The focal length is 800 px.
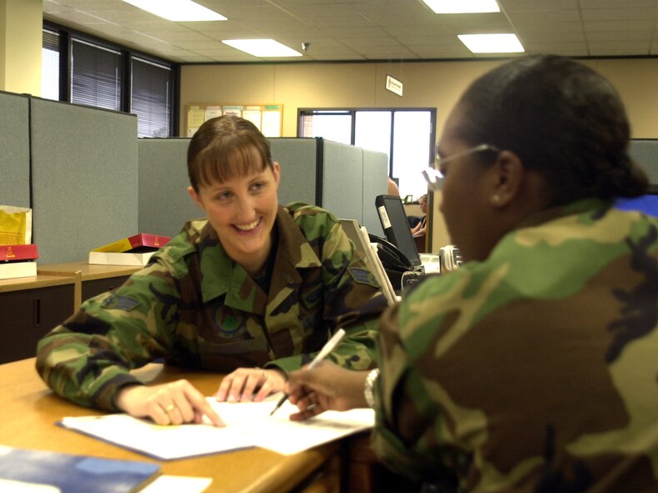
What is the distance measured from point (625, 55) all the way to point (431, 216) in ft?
8.84

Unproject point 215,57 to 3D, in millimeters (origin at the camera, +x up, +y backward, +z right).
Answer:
(2247, -9469, -1341)

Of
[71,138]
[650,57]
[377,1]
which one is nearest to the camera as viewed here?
[71,138]

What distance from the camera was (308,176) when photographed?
3.72 m

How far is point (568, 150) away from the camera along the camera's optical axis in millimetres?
730

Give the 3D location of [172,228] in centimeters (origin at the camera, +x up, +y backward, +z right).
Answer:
(8, -384, -75)

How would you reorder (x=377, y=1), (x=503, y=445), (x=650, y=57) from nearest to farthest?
(x=503, y=445) → (x=377, y=1) → (x=650, y=57)

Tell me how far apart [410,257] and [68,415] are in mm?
2183

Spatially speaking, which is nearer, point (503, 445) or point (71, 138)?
point (503, 445)

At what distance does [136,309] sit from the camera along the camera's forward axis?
146 cm

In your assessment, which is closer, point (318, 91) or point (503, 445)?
point (503, 445)

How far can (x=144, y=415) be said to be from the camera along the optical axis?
3.87ft

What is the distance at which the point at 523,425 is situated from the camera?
669mm

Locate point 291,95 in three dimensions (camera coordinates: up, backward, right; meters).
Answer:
(1.83, -9.66, -0.46)

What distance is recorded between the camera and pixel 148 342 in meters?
1.48

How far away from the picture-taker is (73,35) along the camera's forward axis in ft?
26.0

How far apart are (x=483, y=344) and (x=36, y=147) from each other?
2735 millimetres

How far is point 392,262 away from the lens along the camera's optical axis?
281cm

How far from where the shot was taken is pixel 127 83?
888cm

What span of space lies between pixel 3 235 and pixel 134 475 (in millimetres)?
1985

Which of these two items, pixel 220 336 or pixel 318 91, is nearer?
pixel 220 336

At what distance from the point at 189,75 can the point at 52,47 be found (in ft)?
7.91

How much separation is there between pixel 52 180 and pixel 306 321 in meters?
1.95
